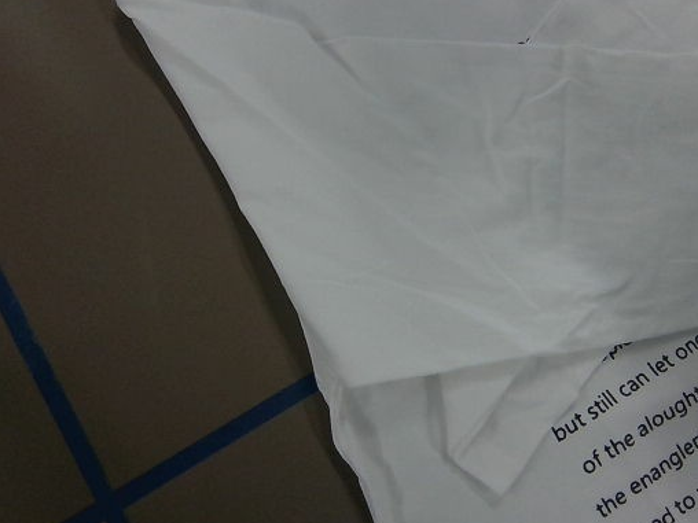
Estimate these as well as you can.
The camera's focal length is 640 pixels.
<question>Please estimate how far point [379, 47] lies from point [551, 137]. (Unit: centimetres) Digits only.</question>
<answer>12</answer>
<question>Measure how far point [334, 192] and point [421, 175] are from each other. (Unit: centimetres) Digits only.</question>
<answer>5</answer>
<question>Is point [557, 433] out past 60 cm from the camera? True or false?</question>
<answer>False</answer>
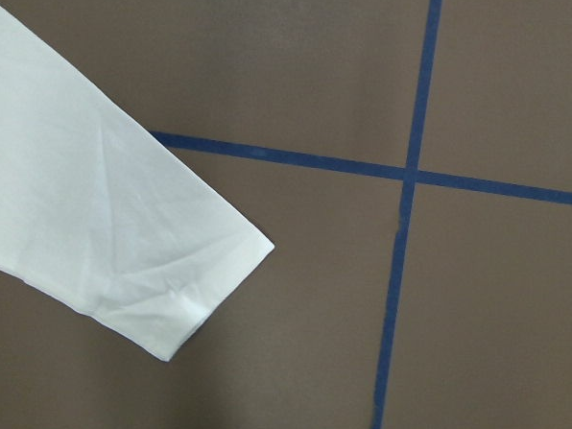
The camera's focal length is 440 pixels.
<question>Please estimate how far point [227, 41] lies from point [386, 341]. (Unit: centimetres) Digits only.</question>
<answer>26</answer>
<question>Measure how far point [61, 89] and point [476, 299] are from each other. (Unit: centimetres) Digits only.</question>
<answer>36</answer>
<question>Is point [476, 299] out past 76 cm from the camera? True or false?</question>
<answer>False</answer>
